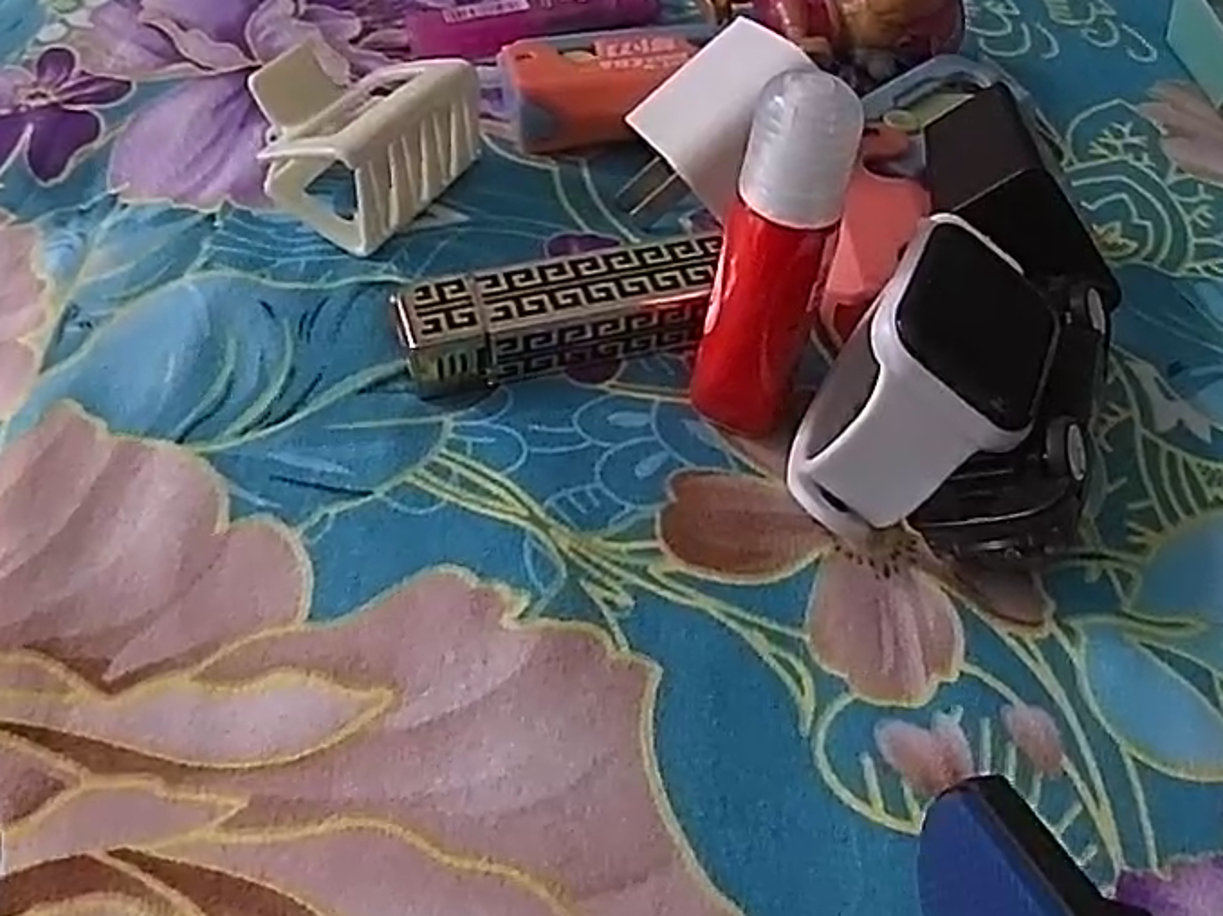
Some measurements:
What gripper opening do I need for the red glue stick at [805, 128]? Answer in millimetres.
approximately 20mm
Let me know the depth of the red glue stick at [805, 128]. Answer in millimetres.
approximately 176mm
